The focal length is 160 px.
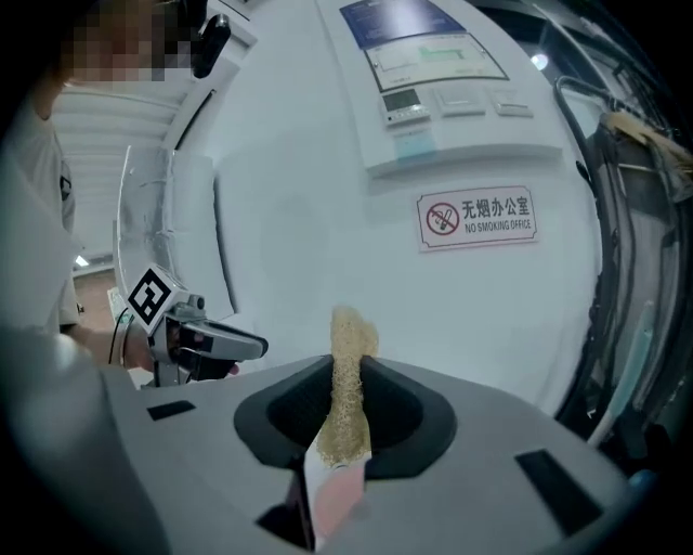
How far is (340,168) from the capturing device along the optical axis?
13.45 inches

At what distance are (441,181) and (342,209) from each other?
0.22m

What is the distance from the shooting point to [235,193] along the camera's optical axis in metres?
0.49

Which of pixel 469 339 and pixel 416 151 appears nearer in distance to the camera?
pixel 416 151

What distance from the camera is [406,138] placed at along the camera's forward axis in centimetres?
23.5

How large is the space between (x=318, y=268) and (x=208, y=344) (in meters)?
0.29

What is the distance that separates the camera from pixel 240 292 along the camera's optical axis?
54.9 centimetres

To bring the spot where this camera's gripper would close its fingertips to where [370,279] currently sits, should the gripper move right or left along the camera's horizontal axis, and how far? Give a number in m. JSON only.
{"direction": "right", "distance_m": 0.059}

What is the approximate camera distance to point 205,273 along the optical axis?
48.3 cm

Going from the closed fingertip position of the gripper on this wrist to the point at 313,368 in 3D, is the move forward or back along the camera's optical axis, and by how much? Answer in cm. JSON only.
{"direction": "back", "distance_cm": 1.9}

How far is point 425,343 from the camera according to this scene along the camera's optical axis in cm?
32.7

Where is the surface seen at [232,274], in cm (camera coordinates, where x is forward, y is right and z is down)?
(55.5, -44.4, -1.0)

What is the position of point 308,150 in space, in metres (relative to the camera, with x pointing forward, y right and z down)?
(0.361, -0.104, -0.335)

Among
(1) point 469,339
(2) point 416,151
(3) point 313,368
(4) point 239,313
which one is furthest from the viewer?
(4) point 239,313

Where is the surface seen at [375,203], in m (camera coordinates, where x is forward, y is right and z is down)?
(0.329, 0.059, -0.158)

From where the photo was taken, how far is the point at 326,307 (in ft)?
1.38

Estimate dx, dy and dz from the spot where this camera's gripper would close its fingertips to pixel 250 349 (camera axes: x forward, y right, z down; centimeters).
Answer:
(7.3, -11.5, 3.8)

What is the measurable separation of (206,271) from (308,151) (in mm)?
530

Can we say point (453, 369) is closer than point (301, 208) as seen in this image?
Yes

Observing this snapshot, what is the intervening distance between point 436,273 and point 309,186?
1.192 ft

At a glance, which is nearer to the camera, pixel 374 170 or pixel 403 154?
pixel 403 154

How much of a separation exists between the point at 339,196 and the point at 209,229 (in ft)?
1.72

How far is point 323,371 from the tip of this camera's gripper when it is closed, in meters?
0.02

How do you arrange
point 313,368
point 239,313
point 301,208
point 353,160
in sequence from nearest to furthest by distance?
point 313,368 < point 353,160 < point 301,208 < point 239,313

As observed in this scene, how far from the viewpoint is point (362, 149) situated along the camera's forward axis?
27.5 centimetres

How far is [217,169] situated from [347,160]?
630 mm

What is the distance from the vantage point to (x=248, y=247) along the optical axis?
1.632ft
